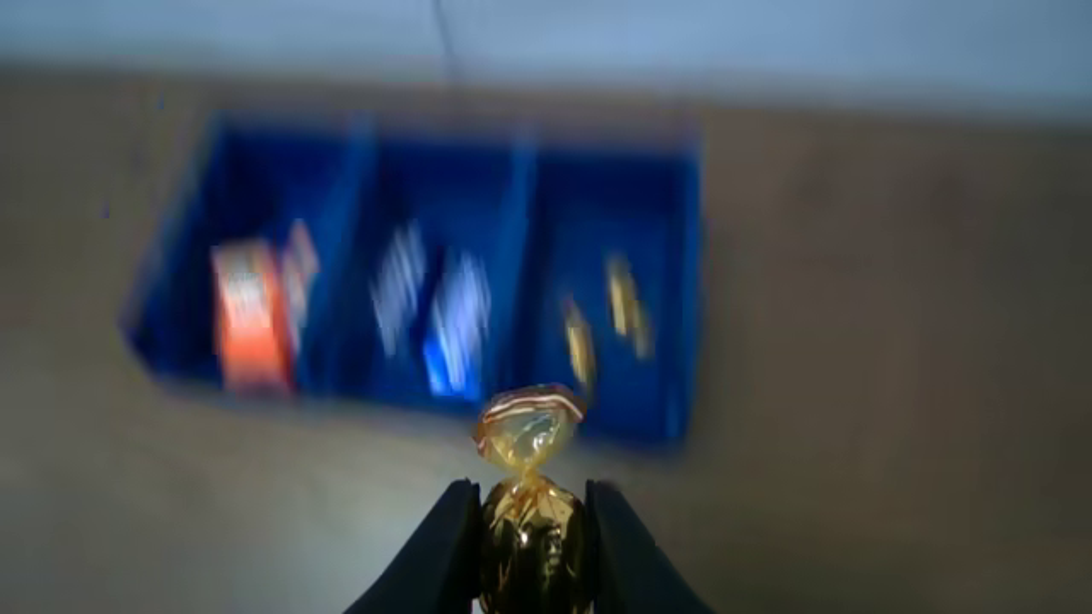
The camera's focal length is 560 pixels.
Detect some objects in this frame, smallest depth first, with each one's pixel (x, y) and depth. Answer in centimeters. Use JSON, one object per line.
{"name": "orange packet", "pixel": [253, 336], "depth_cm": 32.4}
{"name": "blue and white packet", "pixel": [461, 304], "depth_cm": 34.2}
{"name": "blue and white packet", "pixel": [398, 287], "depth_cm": 35.0}
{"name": "blue compartment tray", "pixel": [543, 222], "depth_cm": 36.9}

